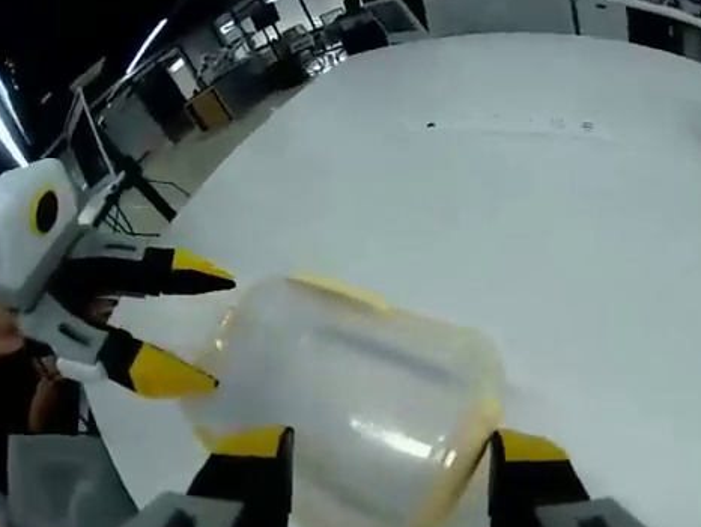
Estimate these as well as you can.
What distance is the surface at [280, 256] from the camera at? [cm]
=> 34.4 cm.
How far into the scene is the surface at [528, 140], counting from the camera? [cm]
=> 30.3 cm.
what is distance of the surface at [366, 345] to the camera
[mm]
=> 197 mm.
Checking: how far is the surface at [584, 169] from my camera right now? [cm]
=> 24.5 cm.
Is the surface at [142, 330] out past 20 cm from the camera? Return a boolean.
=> True
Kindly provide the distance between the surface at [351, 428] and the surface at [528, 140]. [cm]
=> 34.2 cm.
